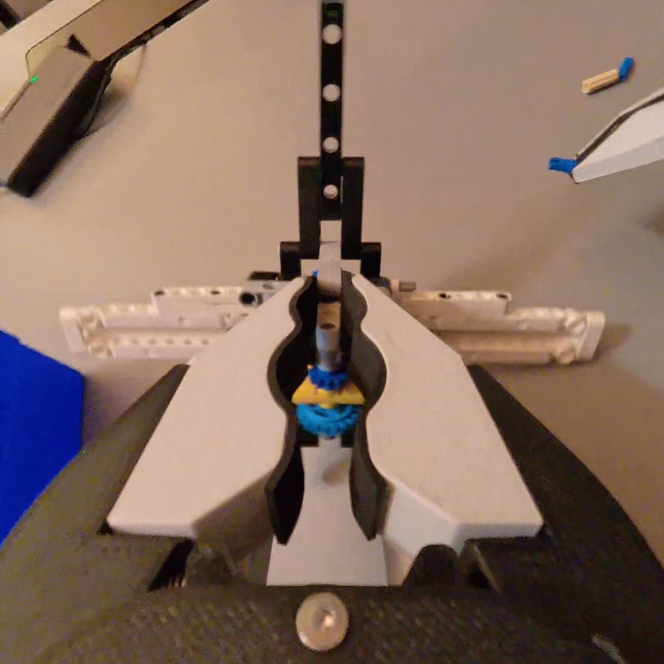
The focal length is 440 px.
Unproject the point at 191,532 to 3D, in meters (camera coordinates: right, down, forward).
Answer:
(-0.020, 0.029, 0.064)

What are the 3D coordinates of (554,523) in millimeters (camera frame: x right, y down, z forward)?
(33, 28, 66)

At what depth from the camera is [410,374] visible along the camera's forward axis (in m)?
0.093

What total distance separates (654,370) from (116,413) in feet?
0.923

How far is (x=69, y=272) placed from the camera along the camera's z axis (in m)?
0.318

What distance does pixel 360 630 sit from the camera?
51 mm

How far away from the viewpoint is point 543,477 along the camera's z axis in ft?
0.236

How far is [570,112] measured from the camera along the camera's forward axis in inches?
9.75

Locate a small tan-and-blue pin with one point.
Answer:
(607, 77)

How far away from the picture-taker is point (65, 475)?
0.235 feet

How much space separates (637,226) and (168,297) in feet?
0.735

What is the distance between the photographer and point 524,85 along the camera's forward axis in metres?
0.263

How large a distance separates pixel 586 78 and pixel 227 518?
0.304 m

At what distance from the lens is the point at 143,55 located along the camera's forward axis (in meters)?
0.391
